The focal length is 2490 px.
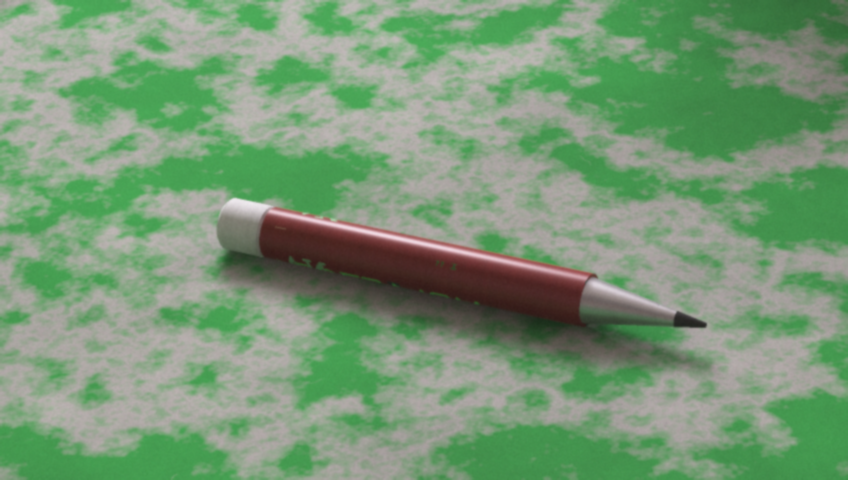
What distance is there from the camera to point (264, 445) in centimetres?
58.1

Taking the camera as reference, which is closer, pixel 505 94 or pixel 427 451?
pixel 427 451

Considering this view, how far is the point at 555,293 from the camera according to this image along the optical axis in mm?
611

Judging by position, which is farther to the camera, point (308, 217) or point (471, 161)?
point (471, 161)

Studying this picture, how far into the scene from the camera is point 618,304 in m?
0.607

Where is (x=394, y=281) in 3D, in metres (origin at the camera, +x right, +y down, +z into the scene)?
(-0.007, 0.011, 0.631)

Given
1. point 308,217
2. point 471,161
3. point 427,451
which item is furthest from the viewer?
point 471,161

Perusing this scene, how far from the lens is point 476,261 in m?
0.621

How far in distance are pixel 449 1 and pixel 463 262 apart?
0.176 meters

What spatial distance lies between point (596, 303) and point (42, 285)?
5.77 inches

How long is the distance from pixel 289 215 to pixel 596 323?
3.45 inches

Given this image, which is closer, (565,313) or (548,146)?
(565,313)

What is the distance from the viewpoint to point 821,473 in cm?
56.1

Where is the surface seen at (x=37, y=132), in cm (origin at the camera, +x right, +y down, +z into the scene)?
(-11.2, -3.1, 71.9)

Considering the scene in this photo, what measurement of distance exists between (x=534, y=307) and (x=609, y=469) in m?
0.062

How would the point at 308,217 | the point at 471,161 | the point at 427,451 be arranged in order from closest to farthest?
the point at 427,451, the point at 308,217, the point at 471,161

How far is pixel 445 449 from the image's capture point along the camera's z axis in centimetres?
57.6

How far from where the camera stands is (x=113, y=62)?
2.474 ft

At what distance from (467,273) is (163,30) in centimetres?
19.1

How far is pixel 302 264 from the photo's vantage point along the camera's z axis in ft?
2.112

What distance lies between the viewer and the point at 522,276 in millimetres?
615

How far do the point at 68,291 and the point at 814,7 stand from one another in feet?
0.841

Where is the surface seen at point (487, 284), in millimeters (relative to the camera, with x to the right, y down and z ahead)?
(16, 11, 618)
